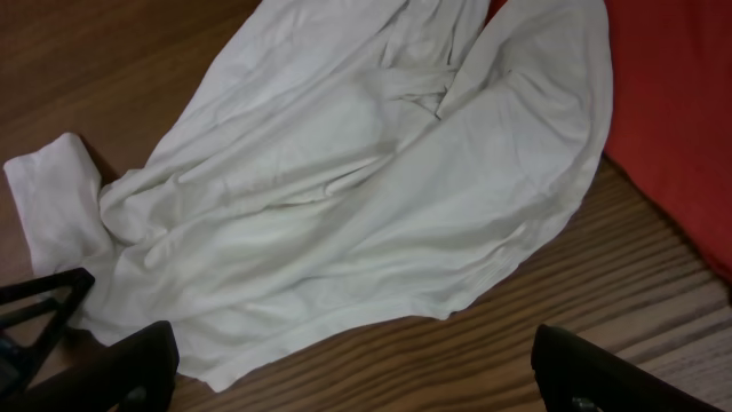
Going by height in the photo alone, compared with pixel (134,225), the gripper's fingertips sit lower.
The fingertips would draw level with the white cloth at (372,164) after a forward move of 23.3 centimetres.
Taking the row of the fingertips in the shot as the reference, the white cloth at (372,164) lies above it.
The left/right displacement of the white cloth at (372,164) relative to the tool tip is 0.7 centimetres right.
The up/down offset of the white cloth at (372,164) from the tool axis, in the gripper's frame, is 3.0 centimetres down.
